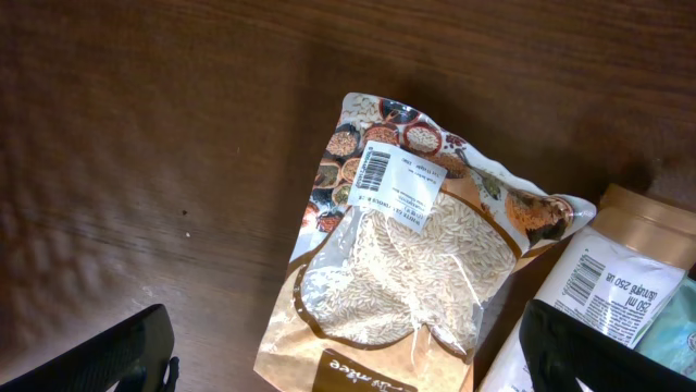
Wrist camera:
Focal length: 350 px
When listing objects in order starting from the image's right edge, does the barcode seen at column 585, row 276 come before or after the gripper?
before

If we cropped this photo down to only its right half, would the barcode still be in it?
yes

Moving your eyes upward from the bottom of the picture, which do you hit first: the barcode or the teal packet seen at column 668, row 342?
the teal packet

Starting from the middle of the photo, should the arm slide right or left to touch the teal packet seen at column 668, row 342?
right

After applying np.flipud to the image, which would appear lower, the barcode or the teal packet seen at column 668, row 342?
the barcode

